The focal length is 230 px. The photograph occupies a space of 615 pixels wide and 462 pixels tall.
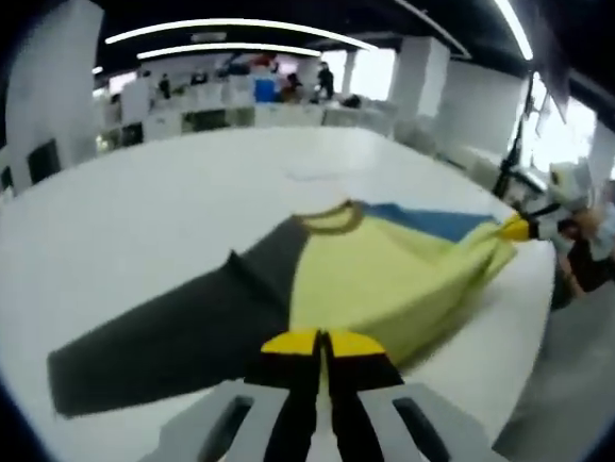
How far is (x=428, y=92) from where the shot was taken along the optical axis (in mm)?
3200

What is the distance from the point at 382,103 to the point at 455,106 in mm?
2286

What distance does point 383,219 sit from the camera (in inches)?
15.30

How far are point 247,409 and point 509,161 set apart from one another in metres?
1.181

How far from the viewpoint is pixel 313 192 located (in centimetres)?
45.9

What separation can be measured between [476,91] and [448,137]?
4.180 ft

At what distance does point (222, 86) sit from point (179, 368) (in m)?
2.409

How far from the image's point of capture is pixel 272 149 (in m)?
0.676

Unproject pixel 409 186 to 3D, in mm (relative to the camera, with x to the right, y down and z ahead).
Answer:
(272, -120, 559)

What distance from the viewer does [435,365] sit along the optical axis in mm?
178

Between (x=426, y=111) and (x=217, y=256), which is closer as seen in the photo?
(x=217, y=256)

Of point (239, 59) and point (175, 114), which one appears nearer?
point (175, 114)

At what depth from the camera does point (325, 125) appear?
2505mm

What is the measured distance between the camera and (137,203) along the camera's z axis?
0.363 meters

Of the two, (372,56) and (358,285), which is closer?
(358,285)

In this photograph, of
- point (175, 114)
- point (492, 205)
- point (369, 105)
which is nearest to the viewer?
point (492, 205)

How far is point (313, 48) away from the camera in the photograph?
14.992ft

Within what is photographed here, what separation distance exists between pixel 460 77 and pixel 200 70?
236.50 inches

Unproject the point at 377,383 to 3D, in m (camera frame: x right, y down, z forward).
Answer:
(0.023, 0.051, 0.061)

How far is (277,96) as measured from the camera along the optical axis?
2138mm

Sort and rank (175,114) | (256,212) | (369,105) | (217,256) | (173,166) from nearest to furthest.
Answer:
(217,256)
(256,212)
(173,166)
(175,114)
(369,105)

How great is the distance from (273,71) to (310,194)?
18.031 feet

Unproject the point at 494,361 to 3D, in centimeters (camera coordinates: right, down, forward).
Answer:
(22.4, 15.9, 16.9)
